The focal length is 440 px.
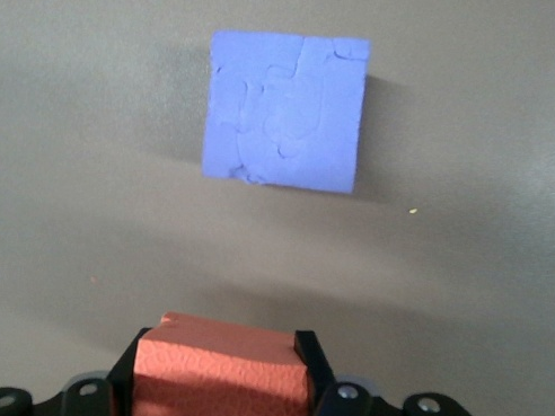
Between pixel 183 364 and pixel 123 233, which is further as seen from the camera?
pixel 123 233

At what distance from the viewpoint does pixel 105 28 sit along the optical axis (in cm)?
22.9

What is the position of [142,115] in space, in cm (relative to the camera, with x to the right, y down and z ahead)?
(-7.4, -5.0, 23.4)

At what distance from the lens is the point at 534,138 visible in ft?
0.730

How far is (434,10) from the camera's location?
21.7 centimetres

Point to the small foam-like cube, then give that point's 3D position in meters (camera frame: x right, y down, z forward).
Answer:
(216, 391), at (-0.018, 0.054, 0.128)

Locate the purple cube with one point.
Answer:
[284,109]

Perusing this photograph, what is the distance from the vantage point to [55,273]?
251mm

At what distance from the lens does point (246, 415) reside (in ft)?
0.420

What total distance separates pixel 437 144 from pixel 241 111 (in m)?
0.109

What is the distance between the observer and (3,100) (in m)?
0.238

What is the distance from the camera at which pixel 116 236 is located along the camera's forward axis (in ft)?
0.805

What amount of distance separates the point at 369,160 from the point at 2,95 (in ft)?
0.680

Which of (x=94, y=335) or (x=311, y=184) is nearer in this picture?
(x=311, y=184)

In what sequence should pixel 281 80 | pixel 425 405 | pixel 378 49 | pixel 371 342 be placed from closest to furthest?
pixel 425 405
pixel 281 80
pixel 378 49
pixel 371 342

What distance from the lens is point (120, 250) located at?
0.246 metres

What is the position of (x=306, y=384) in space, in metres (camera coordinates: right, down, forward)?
(0.008, 0.053, 0.130)

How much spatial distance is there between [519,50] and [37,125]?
0.841ft

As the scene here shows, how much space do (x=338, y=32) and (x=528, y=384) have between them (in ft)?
0.696
